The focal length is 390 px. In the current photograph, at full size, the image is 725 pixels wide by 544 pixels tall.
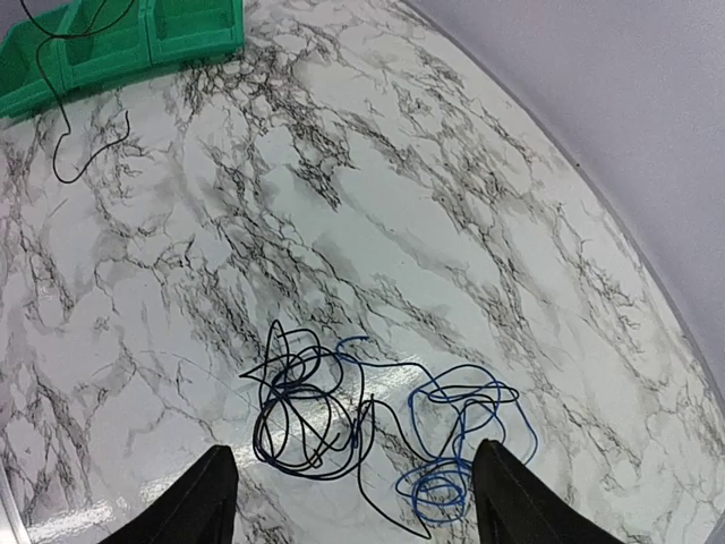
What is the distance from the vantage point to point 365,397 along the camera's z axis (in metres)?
0.291

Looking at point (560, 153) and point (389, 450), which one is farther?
point (560, 153)

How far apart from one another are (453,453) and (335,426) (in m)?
0.096

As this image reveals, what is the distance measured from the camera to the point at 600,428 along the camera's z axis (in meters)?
0.300

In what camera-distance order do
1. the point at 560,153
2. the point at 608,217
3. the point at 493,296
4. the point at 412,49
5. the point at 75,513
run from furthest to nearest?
the point at 412,49
the point at 560,153
the point at 608,217
the point at 493,296
the point at 75,513

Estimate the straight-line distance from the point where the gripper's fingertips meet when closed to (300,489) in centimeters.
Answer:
19.8

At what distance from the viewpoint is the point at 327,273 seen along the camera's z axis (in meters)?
0.333

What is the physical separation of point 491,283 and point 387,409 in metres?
0.152

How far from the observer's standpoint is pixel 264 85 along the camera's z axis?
42.9 centimetres

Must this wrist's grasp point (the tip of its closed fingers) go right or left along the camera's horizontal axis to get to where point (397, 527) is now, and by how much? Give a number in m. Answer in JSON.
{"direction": "right", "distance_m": 0.032}

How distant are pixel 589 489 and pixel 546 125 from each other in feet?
1.483

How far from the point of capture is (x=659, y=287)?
385 mm

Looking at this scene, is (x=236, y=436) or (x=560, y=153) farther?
(x=560, y=153)

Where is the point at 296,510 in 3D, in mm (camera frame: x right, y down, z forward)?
(-42, 176, 246)

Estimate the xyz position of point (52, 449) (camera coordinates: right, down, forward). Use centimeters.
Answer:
(-24.6, 14.7, 23.0)

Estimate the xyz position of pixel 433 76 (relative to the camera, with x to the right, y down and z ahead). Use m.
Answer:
(0.109, -0.262, 0.481)

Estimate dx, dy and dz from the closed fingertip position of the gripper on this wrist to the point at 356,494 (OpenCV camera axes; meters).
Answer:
(0.001, 0.115, 0.164)

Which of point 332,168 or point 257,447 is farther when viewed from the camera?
point 332,168

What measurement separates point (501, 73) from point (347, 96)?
0.843ft

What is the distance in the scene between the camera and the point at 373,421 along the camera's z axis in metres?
0.283

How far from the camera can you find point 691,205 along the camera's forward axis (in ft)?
1.084

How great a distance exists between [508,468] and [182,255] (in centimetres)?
31.2

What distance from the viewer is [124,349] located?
27.8 centimetres

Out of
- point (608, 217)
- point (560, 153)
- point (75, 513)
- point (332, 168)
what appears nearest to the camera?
point (75, 513)

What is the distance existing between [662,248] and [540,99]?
0.262m

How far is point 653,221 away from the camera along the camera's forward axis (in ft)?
1.275

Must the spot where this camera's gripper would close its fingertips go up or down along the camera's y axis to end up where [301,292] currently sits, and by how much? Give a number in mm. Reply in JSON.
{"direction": "up", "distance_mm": 32}
